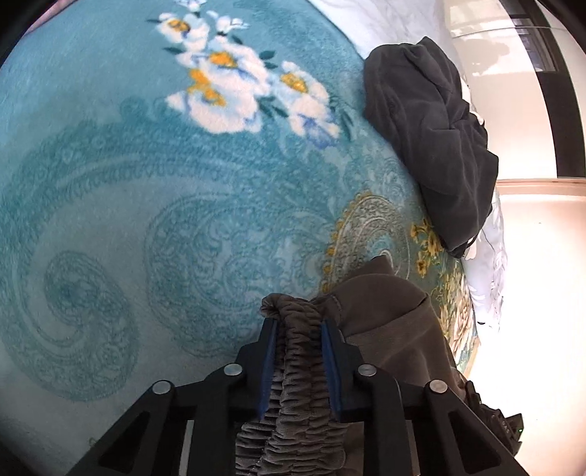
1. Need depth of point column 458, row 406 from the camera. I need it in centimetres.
4.8 centimeters
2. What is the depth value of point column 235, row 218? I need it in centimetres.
16.5 centimeters
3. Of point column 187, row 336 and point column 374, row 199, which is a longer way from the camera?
point column 374, row 199
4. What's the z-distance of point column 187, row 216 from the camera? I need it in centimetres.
14.5 centimeters
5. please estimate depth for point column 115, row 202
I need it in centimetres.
11.7 centimeters
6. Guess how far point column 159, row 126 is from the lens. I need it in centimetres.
13.4 centimeters
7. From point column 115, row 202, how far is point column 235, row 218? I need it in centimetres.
8.5 centimeters
